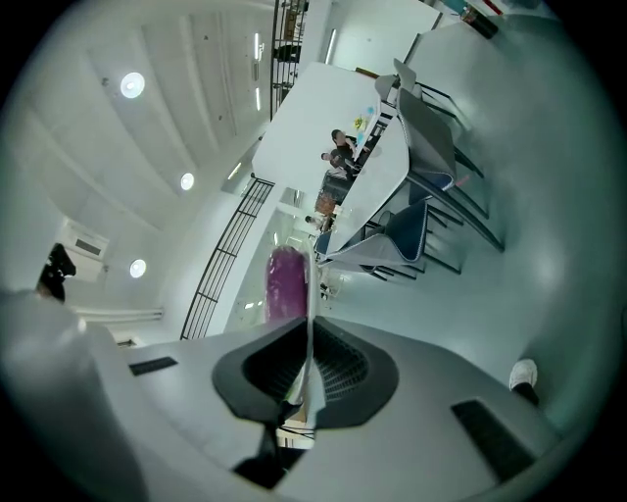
Could you estimate how far point <348, 225> is from the camera? Round it. Don't use digits.
one hundred four centimetres
Could you estimate how far point <296, 215> is from the camera? Round it. Don't use digits.
five hundred forty-one centimetres
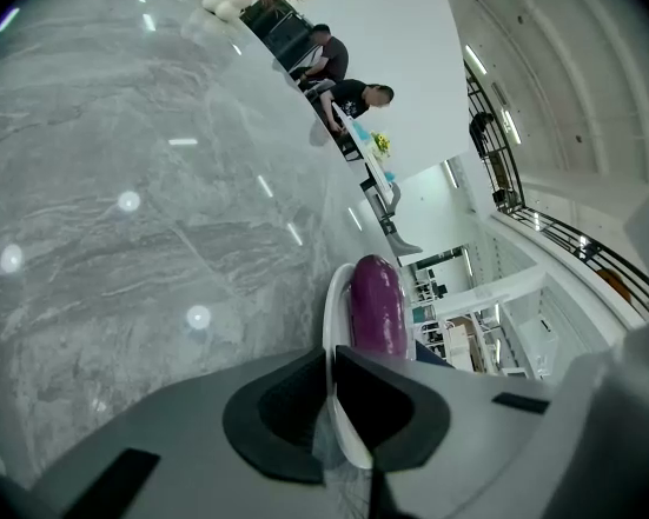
Could you estimate how far the eggplant at <378, 304> is from the camera? Round it. Don't use digits.
fifteen centimetres
Could you estimate how far point <290, 219> is from the camera? Round it. Don't use digits.
sixteen centimetres
